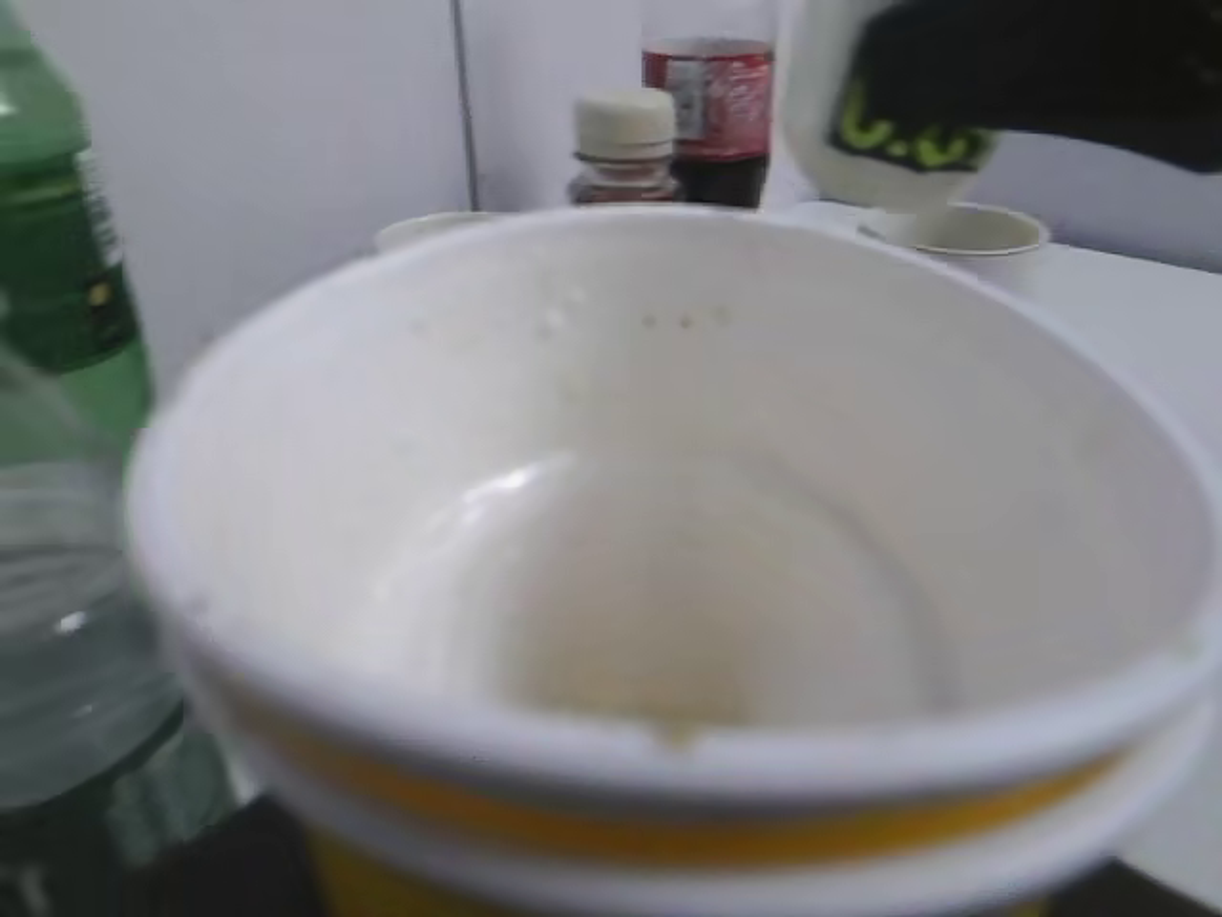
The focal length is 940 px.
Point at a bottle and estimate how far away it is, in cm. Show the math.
Position in the image: (625, 128)
Endpoints: (578, 147), (673, 144)
Span in the image = √((673 − 578)² + (147 − 144)²) = 95 px
Actual span ≈ 3.0 cm
Distance = focal length × actual span / span in the image = 940 × 3.0 / 95 = 29.7 cm
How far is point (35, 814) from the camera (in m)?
0.156
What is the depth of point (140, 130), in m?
0.355
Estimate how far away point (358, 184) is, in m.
0.439
